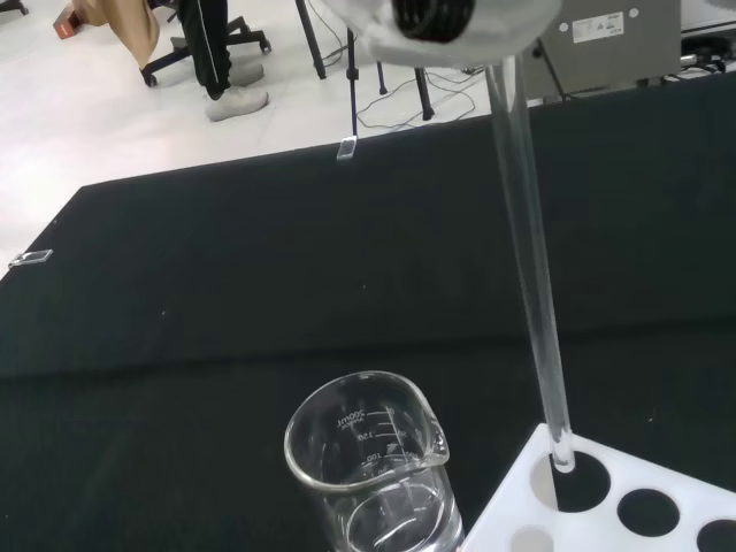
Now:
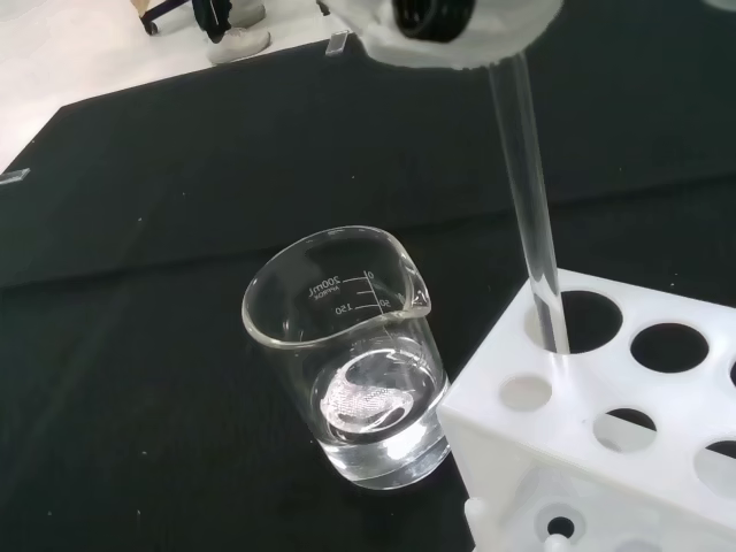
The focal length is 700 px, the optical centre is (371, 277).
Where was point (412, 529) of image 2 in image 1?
out of view
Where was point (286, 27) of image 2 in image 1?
[284, 87]
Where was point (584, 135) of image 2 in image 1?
[574, 264]
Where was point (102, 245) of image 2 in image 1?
[127, 337]
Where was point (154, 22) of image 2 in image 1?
[154, 74]
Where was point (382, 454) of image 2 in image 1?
out of view
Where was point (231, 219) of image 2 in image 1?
[250, 319]
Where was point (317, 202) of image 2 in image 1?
[331, 310]
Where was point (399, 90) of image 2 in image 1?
[406, 201]
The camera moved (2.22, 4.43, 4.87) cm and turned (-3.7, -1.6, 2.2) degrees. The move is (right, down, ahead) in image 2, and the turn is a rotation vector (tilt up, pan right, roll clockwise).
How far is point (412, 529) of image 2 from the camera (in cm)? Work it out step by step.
In image 1: out of view, so can't triangulate
Depth ≈ 28.9 cm
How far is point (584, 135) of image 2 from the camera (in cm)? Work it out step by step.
In image 1: (574, 264)
Lens distortion: small
With the camera's turn undone = (574, 264) rotated by (3.7, 1.6, -2.2) degrees = (595, 210)
Disparity in y = 210 − 135 = 75 px
Pixels from centre = 210 − 277 = -67 px
Depth = (focal length × move down − pixels from centre × move ahead) / disparity = (700 × 4.43 − (-67) × 4.87) / 75 = (3101 − (-326.29)) / 75 = 3427.29 / 75 = 45.7 cm
